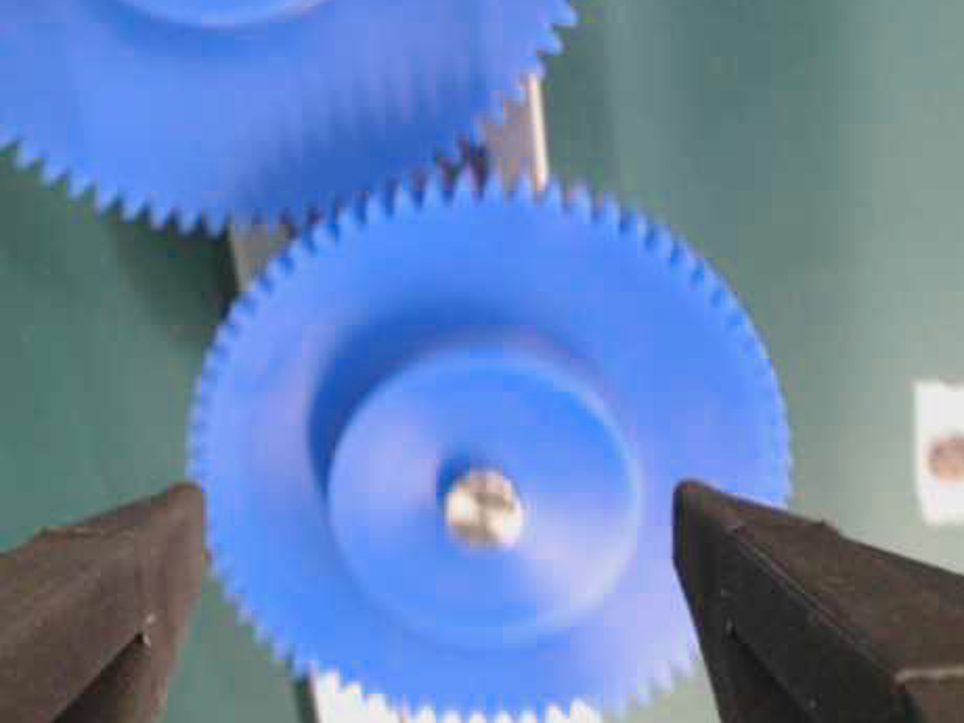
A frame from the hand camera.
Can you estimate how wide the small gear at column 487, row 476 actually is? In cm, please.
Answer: about 10.1 cm
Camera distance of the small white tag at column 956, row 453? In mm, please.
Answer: about 295 mm
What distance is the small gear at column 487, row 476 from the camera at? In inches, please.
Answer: about 8.5 in
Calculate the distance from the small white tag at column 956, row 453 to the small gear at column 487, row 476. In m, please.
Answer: about 0.131 m
